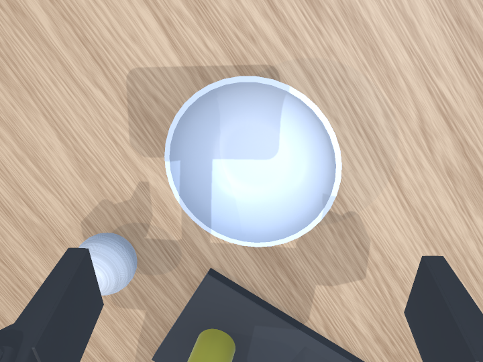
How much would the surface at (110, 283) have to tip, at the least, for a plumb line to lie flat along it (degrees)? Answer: 52
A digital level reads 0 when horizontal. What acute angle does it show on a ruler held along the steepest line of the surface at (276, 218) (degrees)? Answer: 50
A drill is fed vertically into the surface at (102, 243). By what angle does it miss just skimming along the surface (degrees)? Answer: 16
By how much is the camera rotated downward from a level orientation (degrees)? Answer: 66
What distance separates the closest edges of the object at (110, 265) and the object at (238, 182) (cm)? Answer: 6.0
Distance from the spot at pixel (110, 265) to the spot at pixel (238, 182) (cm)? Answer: 10.0
